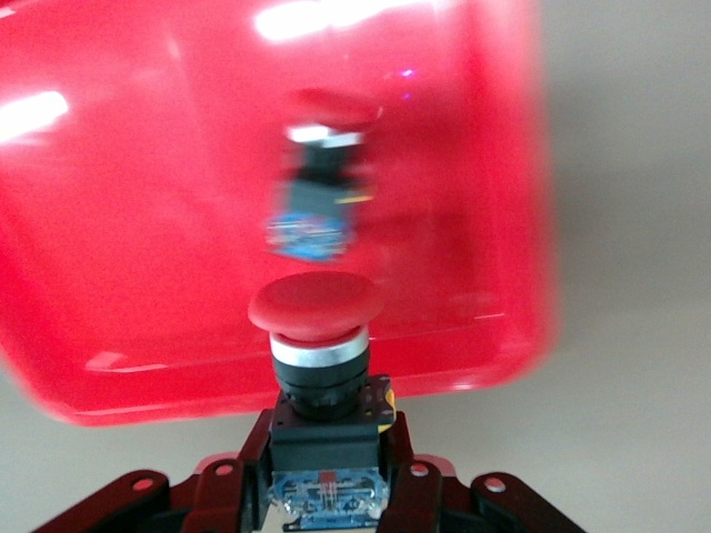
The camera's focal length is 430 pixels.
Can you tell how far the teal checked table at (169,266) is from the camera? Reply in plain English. I can't see the teal checked table here.
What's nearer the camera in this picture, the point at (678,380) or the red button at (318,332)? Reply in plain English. The red button at (318,332), by the look of it.
